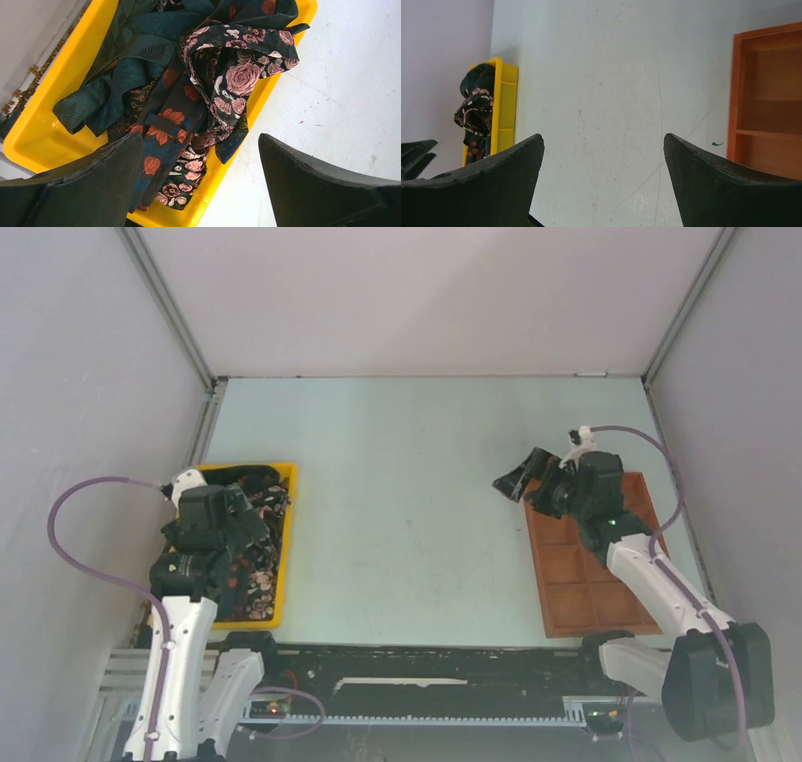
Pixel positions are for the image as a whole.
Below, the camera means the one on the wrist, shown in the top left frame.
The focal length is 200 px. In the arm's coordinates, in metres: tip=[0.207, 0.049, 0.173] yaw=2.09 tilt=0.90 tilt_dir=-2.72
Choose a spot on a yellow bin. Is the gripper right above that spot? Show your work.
Yellow bin: pixel (38, 142)
Spot straight below the gripper: (190, 129)
Offset right in the picture ≈ -0.196 m
Offset up in the picture ≈ -0.016 m
Picture right, in the arm's axes = (cos(yaw), sin(yaw)) = (cos(2.09), sin(2.09)) = (-0.496, 0.868)
Picture up, in the arm's axes = (-sin(yaw), cos(yaw)) = (-0.868, -0.496)
Move = offset right × picture right + offset up × picture up = -0.196 × (-0.496, 0.868) + (-0.016) × (-0.868, -0.496) = (0.111, -0.162) m
Target = tip + move = (0.207, 0.049) + (0.111, -0.162) = (0.318, -0.113) m
Length of the move = √(0.111² + (-0.162)²) = 0.196 m
Lined up (within 0.02 m)? 0.196 ≥ 0.02, so no
